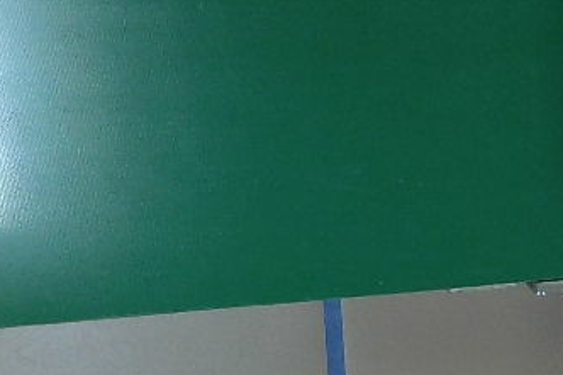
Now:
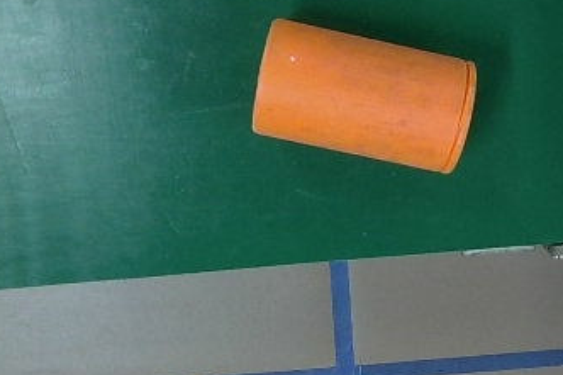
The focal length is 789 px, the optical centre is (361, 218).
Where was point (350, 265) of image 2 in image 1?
[342, 304]
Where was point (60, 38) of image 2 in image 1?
[66, 91]
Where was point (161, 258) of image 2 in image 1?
[161, 298]
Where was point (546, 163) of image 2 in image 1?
[527, 206]
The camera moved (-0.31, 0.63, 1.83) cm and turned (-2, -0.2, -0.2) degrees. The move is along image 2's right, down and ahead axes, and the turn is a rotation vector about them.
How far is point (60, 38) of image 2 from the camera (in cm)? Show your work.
In image 1: (66, 91)
Lens distortion: small
Without the rotation = (66, 91) rotated by (2, 0.2, 0.2) degrees = (68, 62)
Disparity in y = 62 - 38 = 24 px
Pixels from centre = 62 - 218 = -156 px
Depth = (focal length · move down - pixels from centre · move ahead) / disparity = (789 · 0.63 - (-156) · 1.83) / 24 = (497.07 - (-285.48)) / 24 = 782.55 / 24 = 32.6 cm
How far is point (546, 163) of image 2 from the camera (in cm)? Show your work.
In image 1: (527, 206)
Lens distortion: small
Without the rotation = (527, 206) rotated by (2, 0.2, 0.2) degrees = (530, 179)
Disparity in x = 530 - 546 = -16 px
Pixels from centre = 530 - 361 = 169 px
Depth = (focal length · move right - pixels from centre · move ahead) / disparity = (789 · (-0.31) - 169 · 1.83) / (-16) = (-244.59 - 309.27) / (-16) = -553.86 / (-16) = 34.6 cm
